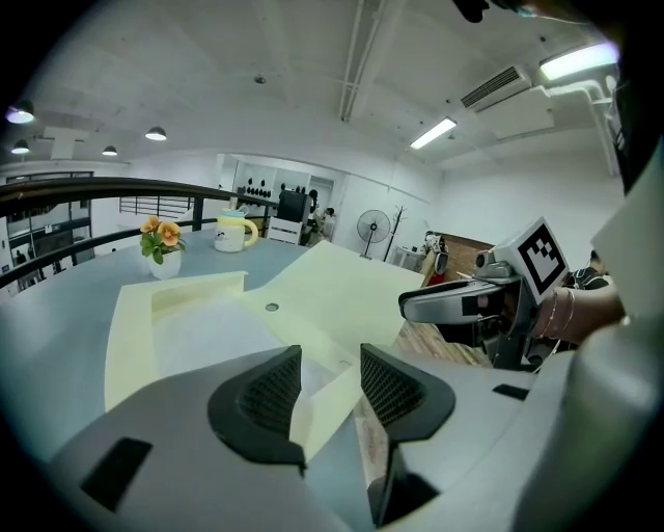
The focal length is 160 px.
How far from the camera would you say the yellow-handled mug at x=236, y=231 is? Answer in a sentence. The yellow-handled mug at x=236, y=231 sits about 1.8ft away.
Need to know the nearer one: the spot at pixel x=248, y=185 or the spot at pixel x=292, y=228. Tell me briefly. The spot at pixel x=292, y=228, it seems.
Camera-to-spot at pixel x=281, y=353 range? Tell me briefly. Approximately 0.3ft.
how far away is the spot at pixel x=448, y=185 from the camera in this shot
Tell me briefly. Looks like 10.7ft.
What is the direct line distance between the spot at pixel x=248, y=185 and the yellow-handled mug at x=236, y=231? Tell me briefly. Close to 19.3ft.
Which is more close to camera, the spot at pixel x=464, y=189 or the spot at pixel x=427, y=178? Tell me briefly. Going with the spot at pixel x=464, y=189.
